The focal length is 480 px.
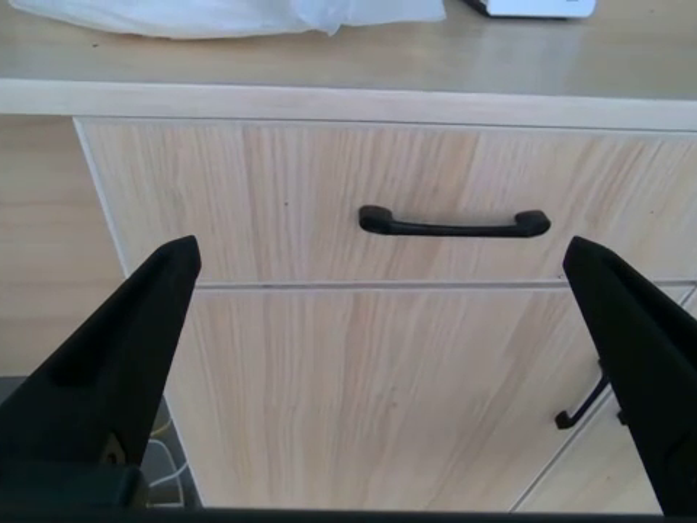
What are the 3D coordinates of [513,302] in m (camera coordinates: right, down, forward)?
(0.126, 0.032, 0.362)

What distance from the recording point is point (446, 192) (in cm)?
28.7

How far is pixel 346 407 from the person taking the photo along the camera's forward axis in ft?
1.478

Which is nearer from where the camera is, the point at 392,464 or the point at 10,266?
the point at 392,464

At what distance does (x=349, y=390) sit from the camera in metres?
0.429

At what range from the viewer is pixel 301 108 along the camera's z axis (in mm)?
244

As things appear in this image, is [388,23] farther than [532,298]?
No

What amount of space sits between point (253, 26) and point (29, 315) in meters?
1.020

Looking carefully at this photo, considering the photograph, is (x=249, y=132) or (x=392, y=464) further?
(x=392, y=464)

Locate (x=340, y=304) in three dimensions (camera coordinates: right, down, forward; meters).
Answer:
(-0.005, 0.031, 0.350)

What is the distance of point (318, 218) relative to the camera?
29.5cm

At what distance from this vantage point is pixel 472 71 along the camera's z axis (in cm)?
26.1

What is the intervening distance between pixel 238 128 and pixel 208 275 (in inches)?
4.38

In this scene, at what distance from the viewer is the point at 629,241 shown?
32.7 centimetres

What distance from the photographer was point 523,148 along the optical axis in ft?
0.888

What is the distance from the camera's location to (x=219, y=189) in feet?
0.907

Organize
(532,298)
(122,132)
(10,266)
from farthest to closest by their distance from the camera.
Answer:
(10,266) → (532,298) → (122,132)

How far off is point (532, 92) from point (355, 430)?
1.186 feet

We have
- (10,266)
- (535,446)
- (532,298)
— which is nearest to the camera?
(532,298)

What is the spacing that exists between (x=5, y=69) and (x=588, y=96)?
296mm

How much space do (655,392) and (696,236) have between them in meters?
0.300

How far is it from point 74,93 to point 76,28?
77mm

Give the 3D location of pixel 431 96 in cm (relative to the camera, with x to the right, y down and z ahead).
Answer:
(4.3, -8.4, 24.4)
